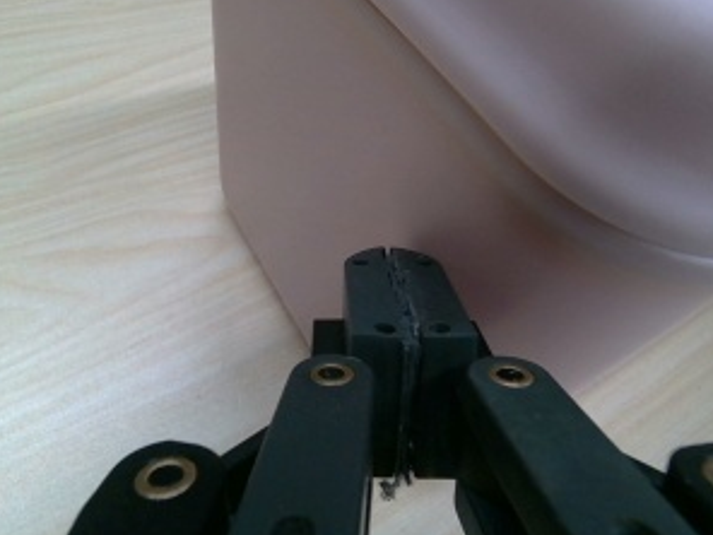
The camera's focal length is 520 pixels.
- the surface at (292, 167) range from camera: 14.4 cm
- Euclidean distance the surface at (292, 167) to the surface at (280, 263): 4.9 cm
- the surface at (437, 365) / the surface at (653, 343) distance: 17.9 cm
